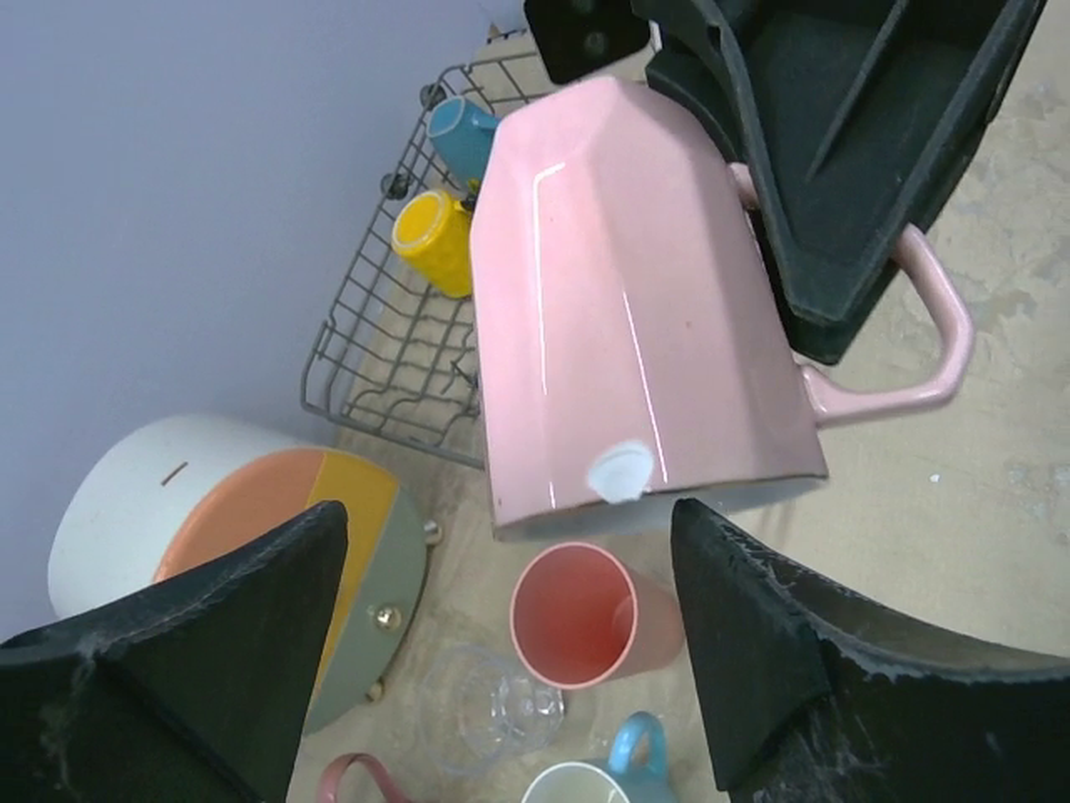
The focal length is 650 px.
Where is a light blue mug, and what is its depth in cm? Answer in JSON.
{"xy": [462, 129], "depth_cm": 67.1}
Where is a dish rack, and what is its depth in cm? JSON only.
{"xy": [392, 367], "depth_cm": 74.5}
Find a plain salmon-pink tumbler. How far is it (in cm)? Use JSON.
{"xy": [592, 623], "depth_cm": 48.5}
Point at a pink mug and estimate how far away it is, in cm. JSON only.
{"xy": [331, 777], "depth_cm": 46.7}
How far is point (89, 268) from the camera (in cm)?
53.3
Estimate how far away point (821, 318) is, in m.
0.137
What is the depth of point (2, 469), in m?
0.499
